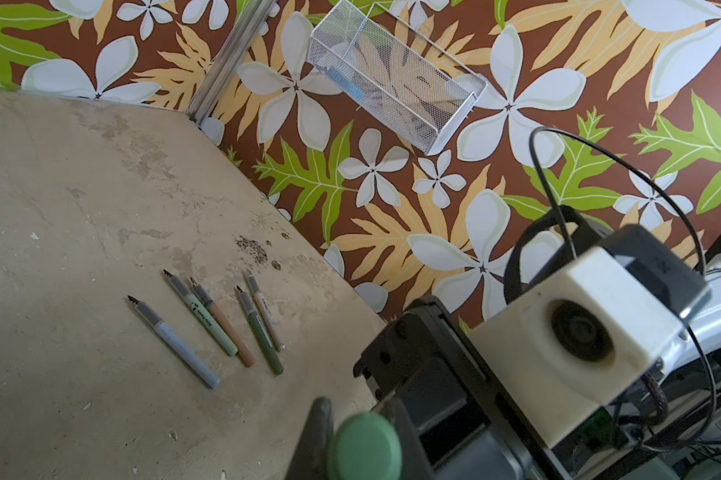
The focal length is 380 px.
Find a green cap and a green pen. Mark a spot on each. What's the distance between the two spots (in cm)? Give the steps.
Green cap: at (364, 452), depth: about 6.1 cm
Green pen: at (173, 279), depth: about 43.2 cm
Offset across the image: about 21.4 cm
Depth offset = 43.2 - 6.1 = 37.1 cm
Distance = sqrt(offset across the image^2 + depth offset^2) = sqrt(21.4^2 + 37.1^2) = 42.8 cm
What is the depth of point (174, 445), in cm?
31.3
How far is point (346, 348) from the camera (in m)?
0.571
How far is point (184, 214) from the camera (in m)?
0.540
